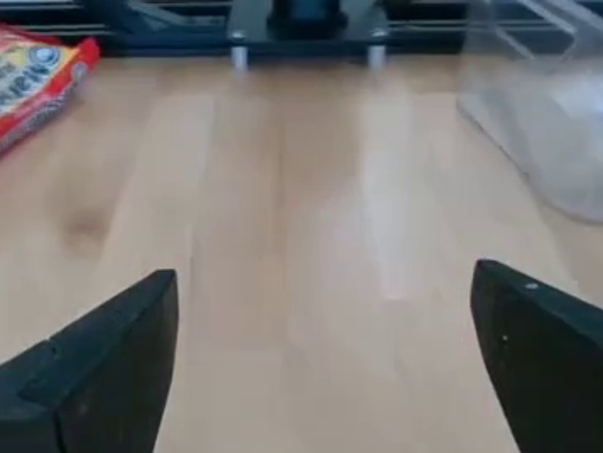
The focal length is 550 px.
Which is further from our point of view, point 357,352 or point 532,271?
point 532,271

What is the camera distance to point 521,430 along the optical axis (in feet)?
0.300

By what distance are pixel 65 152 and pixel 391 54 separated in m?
0.254

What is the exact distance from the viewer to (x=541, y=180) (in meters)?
0.322

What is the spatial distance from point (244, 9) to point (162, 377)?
1.293ft

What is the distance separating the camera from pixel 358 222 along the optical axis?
0.296 m

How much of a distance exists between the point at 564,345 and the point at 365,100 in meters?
0.320

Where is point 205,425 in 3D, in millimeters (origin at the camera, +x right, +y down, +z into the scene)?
(-38, 77, 213)

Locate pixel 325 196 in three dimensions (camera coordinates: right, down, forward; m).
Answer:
(0.013, -0.017, 0.310)

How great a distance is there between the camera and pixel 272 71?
40.9cm

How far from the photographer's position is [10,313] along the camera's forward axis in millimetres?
247

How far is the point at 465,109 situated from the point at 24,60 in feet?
0.981

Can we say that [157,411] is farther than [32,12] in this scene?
No

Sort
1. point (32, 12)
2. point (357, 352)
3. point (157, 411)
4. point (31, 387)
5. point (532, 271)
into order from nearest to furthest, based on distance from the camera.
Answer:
1. point (31, 387)
2. point (157, 411)
3. point (357, 352)
4. point (532, 271)
5. point (32, 12)

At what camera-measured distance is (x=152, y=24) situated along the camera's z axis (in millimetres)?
411

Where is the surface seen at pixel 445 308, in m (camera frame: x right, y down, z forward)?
(0.065, 0.037, 0.257)

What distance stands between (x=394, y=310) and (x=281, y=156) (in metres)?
0.127

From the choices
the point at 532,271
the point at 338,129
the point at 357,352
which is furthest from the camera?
the point at 338,129

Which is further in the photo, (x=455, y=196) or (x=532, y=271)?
(x=455, y=196)

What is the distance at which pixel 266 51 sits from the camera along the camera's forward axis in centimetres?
40.4

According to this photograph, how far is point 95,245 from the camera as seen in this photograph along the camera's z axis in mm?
279

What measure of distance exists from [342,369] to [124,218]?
14.4 cm

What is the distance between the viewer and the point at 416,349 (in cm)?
24.1
